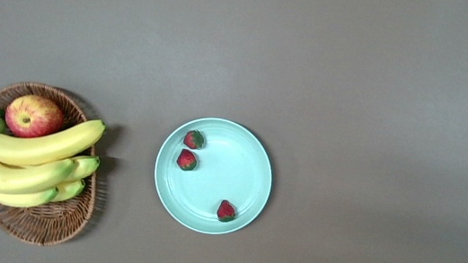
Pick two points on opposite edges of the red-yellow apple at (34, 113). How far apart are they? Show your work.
Actual size: about 6.4 cm
Opposite edges: (34, 95), (34, 136)
Apparent size = 136 - 95 = 41 px
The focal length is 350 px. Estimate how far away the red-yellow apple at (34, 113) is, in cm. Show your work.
Distance from the camera = focal length * actual size / apparent size = 350 * 6.4 / 41 = 54.6 cm
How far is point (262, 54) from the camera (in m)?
0.581
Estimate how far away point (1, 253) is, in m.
0.642
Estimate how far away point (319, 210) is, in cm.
61.3
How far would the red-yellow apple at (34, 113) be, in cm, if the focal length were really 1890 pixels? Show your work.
Distance from the camera = focal length * actual size / apparent size = 1890 * 6.4 / 41 = 295.0 cm
